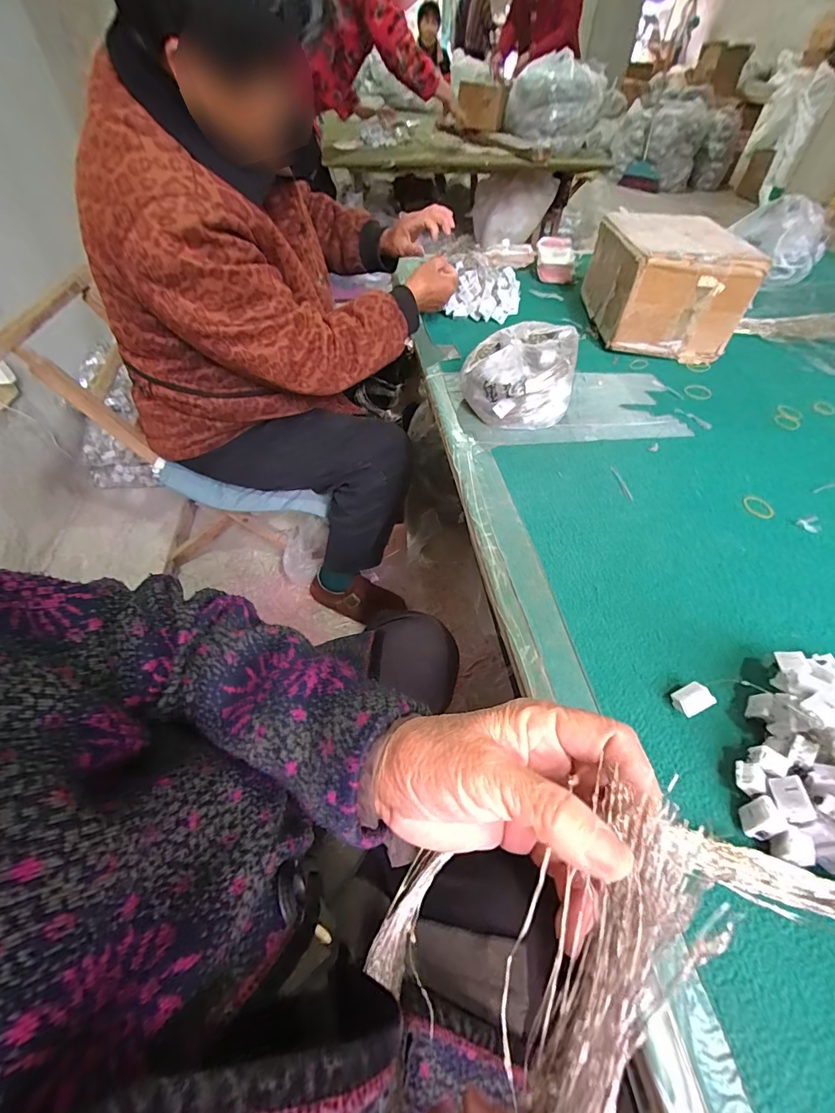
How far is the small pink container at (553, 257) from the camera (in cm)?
98.3
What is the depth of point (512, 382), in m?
0.582
